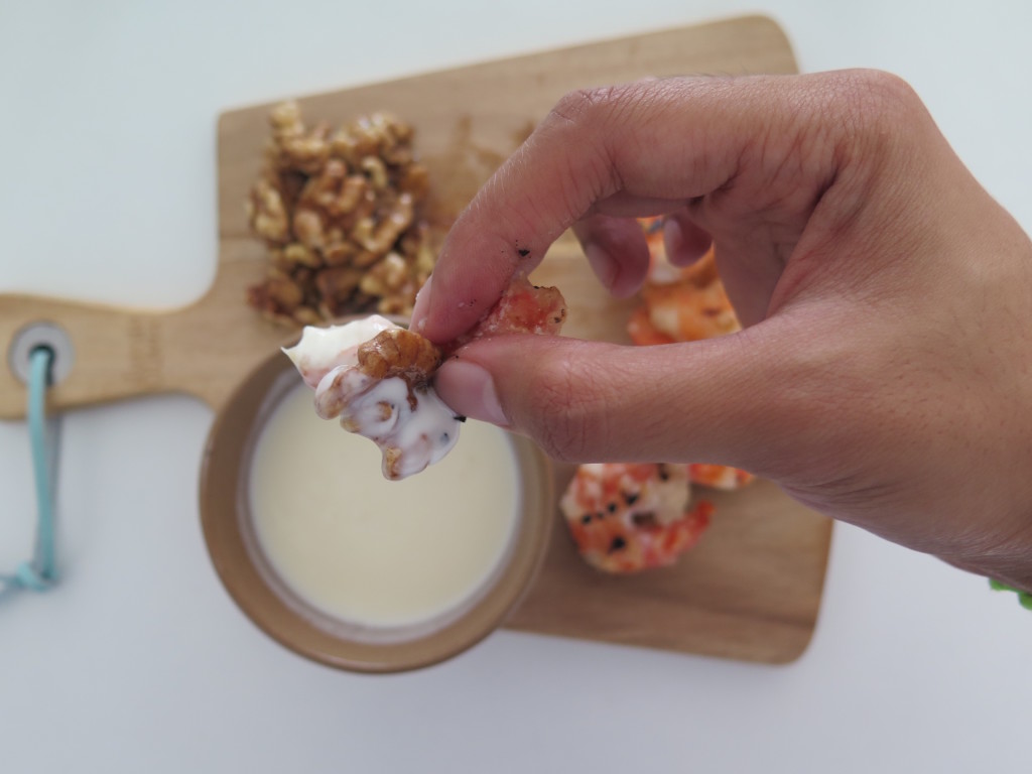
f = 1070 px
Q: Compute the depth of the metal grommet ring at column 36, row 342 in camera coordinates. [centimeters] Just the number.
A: 30.7
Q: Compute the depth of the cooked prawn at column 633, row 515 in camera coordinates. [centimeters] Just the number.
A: 27.9
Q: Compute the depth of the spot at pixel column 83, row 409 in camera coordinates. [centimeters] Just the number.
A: 32.1
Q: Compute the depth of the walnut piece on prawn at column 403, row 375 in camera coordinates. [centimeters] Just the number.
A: 20.1
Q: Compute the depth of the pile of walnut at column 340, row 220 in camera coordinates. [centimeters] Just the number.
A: 29.0
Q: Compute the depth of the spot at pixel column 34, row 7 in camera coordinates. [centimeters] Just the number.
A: 33.6
